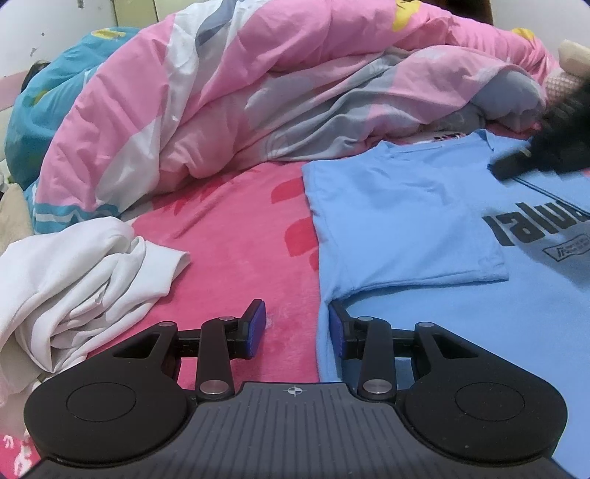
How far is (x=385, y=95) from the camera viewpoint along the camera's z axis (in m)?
0.331

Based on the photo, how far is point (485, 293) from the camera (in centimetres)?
13.9

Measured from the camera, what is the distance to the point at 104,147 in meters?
0.263

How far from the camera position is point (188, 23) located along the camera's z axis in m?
0.237

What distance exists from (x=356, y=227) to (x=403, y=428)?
17.8cm

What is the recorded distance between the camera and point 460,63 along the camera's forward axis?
0.304 metres

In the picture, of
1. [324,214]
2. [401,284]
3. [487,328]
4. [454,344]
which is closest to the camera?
[454,344]

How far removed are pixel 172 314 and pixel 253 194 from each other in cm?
17.0

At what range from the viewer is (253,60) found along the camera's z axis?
11.01 inches

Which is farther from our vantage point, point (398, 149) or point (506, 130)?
point (506, 130)

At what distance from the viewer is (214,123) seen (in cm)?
30.1

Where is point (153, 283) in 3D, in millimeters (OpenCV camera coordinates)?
(-109, 31, 190)

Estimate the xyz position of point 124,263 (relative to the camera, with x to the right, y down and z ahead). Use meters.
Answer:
(-0.138, 0.017, 0.192)

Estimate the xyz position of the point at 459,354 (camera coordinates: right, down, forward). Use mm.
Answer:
(54, 37, 74)

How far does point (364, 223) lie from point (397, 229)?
0.027m

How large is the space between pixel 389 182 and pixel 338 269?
0.137m

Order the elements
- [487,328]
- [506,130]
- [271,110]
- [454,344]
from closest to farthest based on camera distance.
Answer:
[454,344], [487,328], [271,110], [506,130]

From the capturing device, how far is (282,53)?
0.282m

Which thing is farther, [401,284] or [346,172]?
[346,172]

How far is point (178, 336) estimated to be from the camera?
91 mm

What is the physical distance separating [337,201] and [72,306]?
24.0 cm

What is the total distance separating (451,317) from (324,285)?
8.0cm
